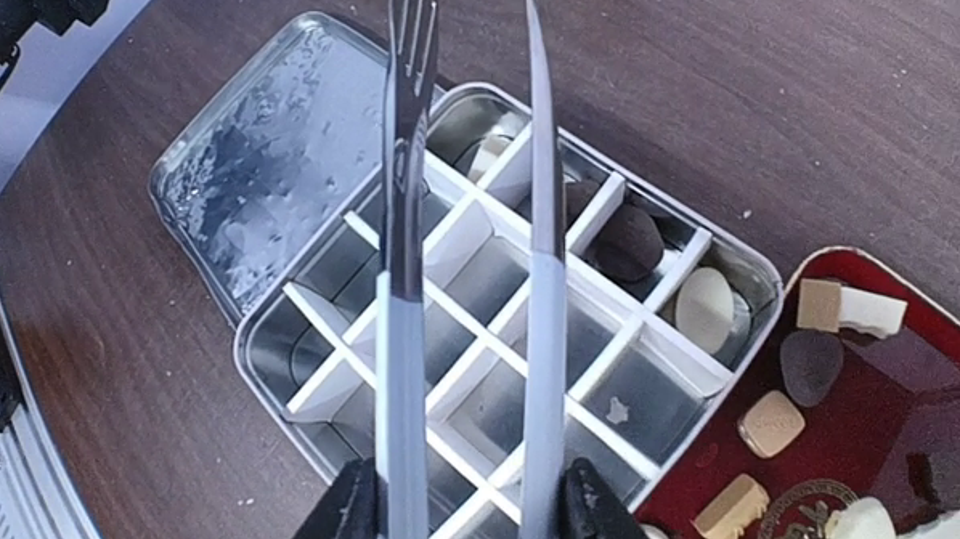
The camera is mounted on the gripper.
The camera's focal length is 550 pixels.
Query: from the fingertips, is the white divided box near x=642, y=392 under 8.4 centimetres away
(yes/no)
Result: no
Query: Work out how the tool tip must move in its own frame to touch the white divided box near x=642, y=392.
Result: right: 8.2 centimetres / down: 9.0 centimetres / forward: 11.1 centimetres
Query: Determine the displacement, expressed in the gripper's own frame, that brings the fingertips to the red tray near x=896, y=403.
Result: right: 20.7 centimetres / down: 8.2 centimetres / forward: 7.0 centimetres
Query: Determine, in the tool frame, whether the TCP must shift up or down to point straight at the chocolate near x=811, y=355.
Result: down
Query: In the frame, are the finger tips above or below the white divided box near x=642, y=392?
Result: below
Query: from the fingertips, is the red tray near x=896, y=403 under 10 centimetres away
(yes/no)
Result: no
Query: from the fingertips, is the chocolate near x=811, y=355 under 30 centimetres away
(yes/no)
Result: yes
